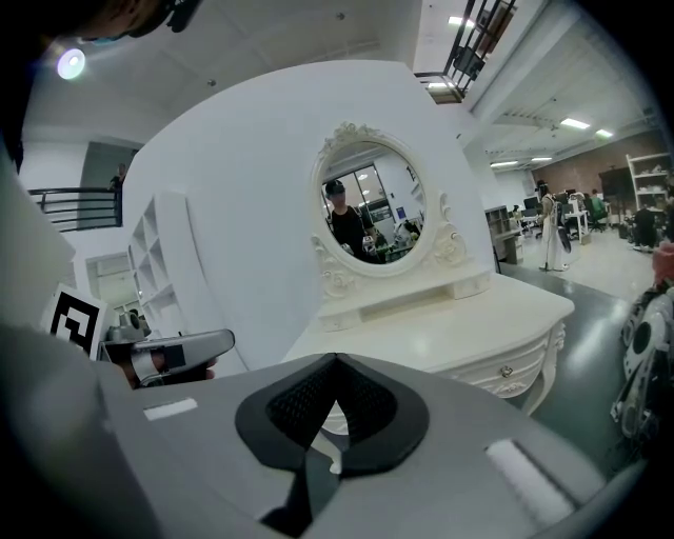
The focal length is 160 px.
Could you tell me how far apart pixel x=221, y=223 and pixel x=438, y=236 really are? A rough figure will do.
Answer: They're about 115 centimetres apart.
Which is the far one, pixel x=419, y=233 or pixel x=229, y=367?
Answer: The more distant is pixel x=229, y=367.
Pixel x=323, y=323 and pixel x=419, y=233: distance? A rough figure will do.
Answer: That's roughly 56 centimetres.
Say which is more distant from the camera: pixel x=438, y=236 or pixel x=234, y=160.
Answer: The farther one is pixel x=234, y=160.
